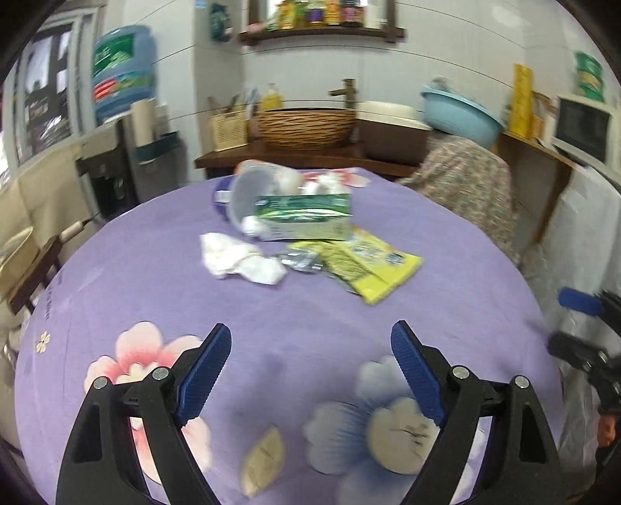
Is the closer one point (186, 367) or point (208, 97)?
point (186, 367)

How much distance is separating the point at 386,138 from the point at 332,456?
0.707 m

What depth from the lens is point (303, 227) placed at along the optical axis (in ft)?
0.920

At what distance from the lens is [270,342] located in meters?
0.193

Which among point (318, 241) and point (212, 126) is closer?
point (318, 241)

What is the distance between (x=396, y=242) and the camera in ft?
0.997

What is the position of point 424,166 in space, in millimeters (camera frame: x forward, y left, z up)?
(627, -341, 288)

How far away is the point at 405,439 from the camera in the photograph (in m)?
0.125

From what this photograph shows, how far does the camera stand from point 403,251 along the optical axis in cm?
28.9

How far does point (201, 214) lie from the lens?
35.9cm

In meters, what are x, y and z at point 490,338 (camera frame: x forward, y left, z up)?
(0.181, -0.179, -0.079)

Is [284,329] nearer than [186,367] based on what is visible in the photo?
No

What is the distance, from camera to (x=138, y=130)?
0.554m

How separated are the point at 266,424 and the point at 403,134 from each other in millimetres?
707

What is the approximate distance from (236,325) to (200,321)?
3.8cm

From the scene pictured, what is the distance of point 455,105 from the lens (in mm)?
552

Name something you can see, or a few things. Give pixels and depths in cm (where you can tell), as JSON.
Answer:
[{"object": "small silver wrapper", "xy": [301, 260], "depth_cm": 26.8}, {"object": "yellow packet", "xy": [365, 268], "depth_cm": 26.0}, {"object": "green carton", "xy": [305, 218], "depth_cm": 27.3}, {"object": "tipped clear plastic tub", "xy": [252, 190]}, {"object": "crumpled white tissue", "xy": [241, 258], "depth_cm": 24.7}]

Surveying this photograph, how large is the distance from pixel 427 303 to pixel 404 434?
5.33 inches
